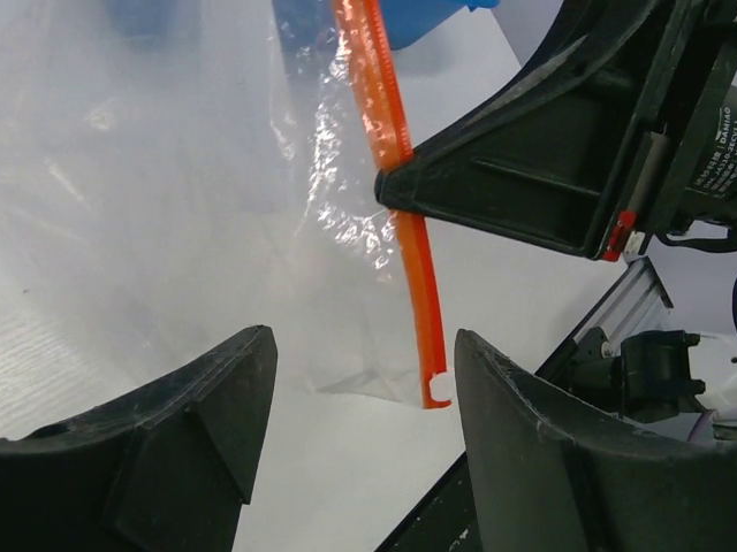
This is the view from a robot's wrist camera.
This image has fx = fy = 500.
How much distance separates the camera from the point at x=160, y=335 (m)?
0.359

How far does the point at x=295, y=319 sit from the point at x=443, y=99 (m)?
0.354

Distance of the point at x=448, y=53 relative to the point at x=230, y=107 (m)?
0.334

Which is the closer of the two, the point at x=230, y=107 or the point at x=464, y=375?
point at x=464, y=375

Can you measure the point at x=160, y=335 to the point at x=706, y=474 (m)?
0.366

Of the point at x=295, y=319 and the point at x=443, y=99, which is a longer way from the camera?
point at x=443, y=99

